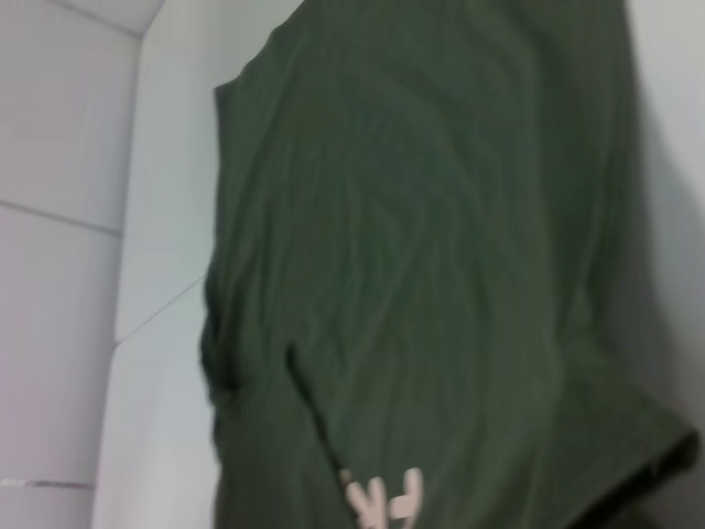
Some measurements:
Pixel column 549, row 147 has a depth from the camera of 37 centimetres.
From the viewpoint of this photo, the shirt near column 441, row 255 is 43 centimetres away.
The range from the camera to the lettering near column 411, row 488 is 41 centimetres.
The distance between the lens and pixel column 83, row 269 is 107 centimetres.
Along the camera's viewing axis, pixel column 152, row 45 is 118 centimetres out.
